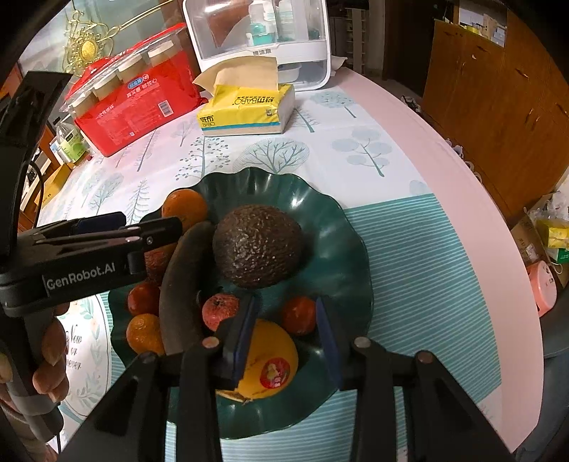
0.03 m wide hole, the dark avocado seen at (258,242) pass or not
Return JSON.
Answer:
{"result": false}
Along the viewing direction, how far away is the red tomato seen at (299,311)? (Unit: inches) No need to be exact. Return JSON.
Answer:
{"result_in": 6}
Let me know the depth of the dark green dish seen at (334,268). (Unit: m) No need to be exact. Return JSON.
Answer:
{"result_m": 0.16}
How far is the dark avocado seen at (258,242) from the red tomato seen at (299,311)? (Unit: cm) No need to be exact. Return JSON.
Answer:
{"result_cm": 5}
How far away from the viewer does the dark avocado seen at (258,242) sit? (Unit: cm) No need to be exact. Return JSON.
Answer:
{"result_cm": 13}
